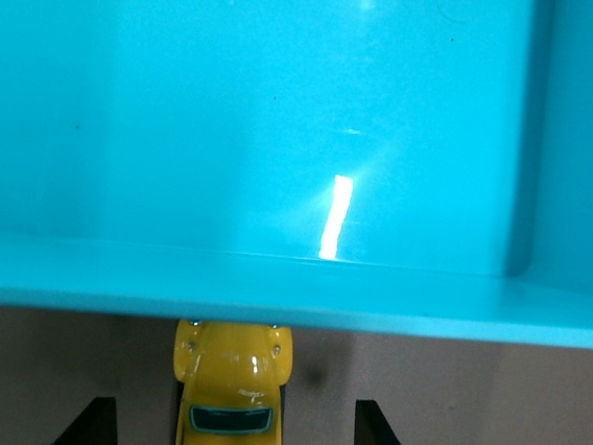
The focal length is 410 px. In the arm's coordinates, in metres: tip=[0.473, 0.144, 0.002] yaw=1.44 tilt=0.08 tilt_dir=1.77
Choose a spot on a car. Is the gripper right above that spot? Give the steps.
Car: at (232, 388)
Where the gripper would land: (236, 408)
Offset right in the picture ≈ -0.001 m
Offset up in the picture ≈ 0.015 m
Picture right, in the arm's axes = (cos(yaw), sin(yaw)) = (cos(1.44), sin(1.44)) = (0.130, 0.991)
Picture up, in the arm's axes = (-sin(yaw), cos(yaw)) = (-0.991, 0.130)
Move = offset right × picture right + offset up × picture up = -0.001 × (0.130, 0.991) + 0.015 × (-0.991, 0.130) = (-0.015, 0.001) m
Goal = tip + move = (0.473, 0.144) + (-0.015, 0.001) = (0.458, 0.145) m
Length of the move = √((-0.015)² + 0.001²) = 0.015 m
Lined up (within 0.02 m)? 0.015 < 0.02, so yes
